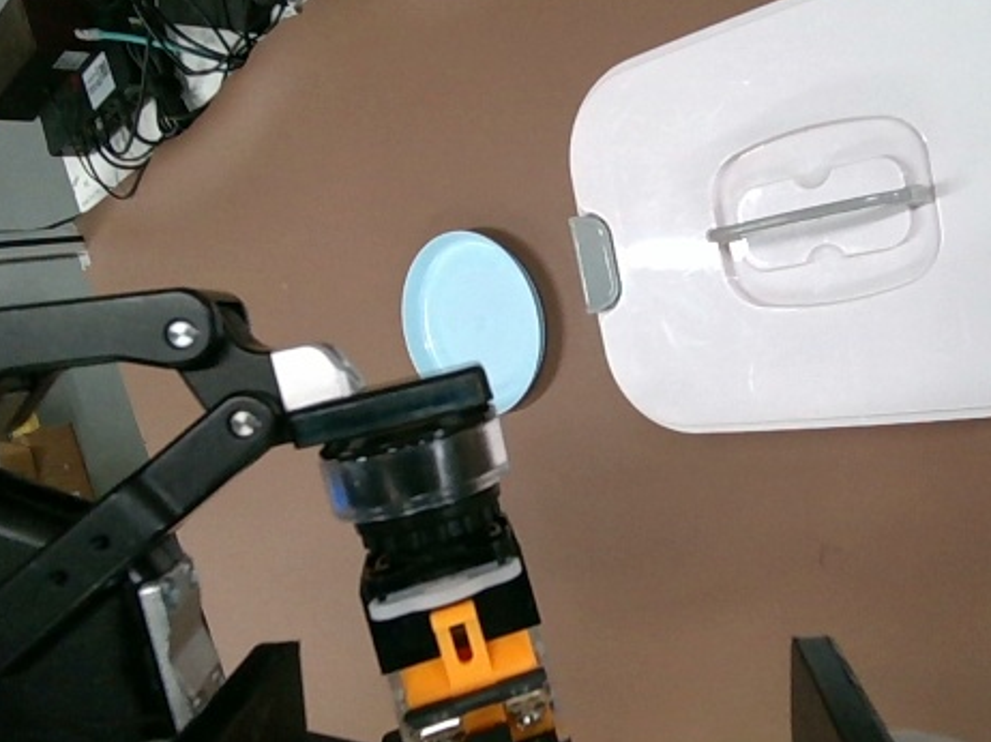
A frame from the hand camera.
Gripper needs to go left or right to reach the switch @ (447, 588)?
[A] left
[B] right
A
